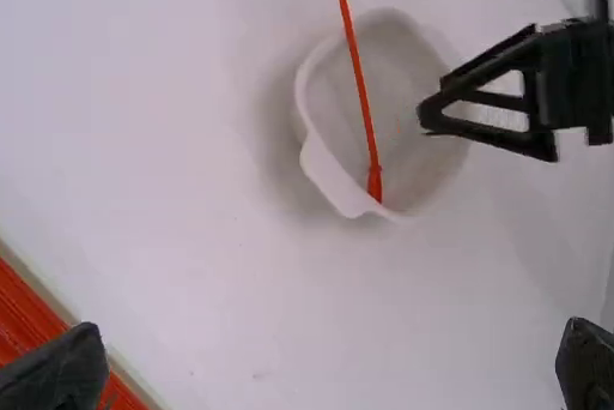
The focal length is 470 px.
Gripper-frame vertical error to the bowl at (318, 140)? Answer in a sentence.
In the end effector's frame, the vertical correction needed to align with the bowl at (318, 140) is 0.040 m down.
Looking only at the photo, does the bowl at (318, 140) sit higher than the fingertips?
Yes.
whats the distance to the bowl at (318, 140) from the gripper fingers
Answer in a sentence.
From the fingertips, the distance to the bowl at (318, 140) comes to 0.214 m.
